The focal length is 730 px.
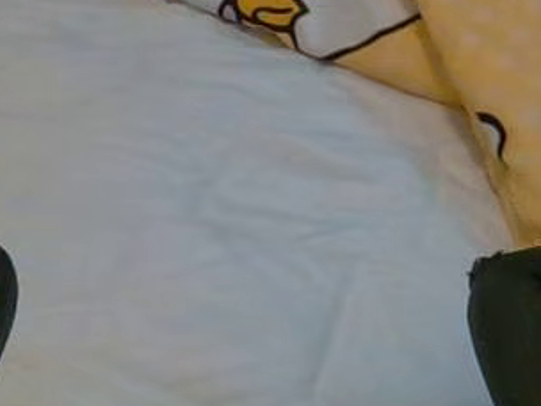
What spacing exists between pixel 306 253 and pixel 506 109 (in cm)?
13.3

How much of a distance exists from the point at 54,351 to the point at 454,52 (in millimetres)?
283

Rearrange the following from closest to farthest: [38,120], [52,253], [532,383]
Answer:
[532,383] → [52,253] → [38,120]

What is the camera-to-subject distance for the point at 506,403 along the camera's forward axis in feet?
0.317

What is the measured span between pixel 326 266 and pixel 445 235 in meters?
0.068

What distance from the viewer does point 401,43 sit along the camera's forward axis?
1.638 ft

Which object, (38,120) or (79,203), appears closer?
(79,203)

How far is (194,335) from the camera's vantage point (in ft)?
1.164

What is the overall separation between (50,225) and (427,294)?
0.694 ft

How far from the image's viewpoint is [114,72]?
1.771 ft

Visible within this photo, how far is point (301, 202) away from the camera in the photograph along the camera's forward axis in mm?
423

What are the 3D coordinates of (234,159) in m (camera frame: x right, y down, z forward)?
(-0.023, -0.026, 0.452)

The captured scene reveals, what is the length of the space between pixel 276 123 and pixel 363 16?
110 mm

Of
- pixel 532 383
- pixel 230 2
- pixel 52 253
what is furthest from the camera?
pixel 230 2

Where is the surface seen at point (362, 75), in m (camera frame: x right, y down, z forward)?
(0.062, -0.087, 0.519)

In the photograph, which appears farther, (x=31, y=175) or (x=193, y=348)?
(x=31, y=175)

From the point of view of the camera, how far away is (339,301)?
14.65 inches

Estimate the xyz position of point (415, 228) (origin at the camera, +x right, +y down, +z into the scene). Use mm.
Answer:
(78, 15, 407)

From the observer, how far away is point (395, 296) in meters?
0.375

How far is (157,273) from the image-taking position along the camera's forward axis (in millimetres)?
383

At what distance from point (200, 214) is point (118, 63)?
190 mm

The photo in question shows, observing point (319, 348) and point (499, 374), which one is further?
point (319, 348)

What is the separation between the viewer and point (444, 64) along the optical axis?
0.474 m
